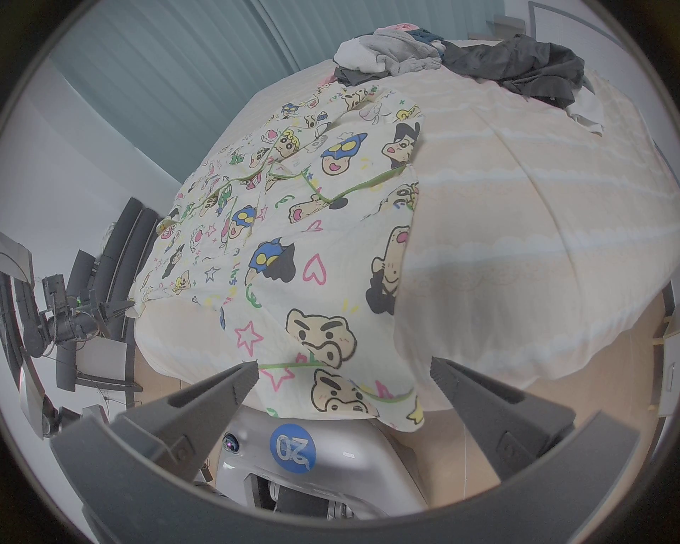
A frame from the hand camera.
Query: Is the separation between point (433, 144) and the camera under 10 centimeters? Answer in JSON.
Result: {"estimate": false}
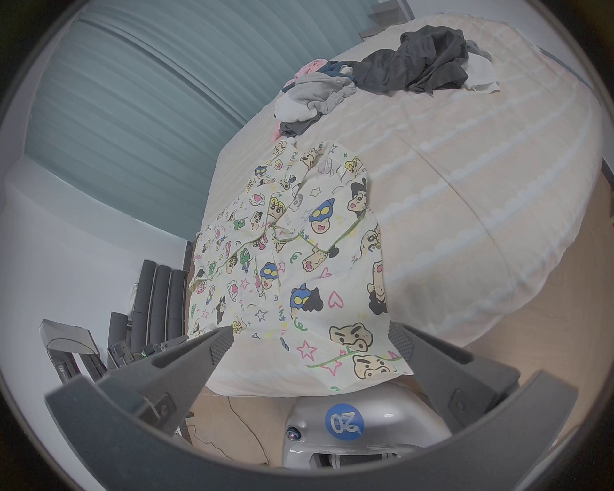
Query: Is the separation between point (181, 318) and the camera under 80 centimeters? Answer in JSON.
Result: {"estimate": false}
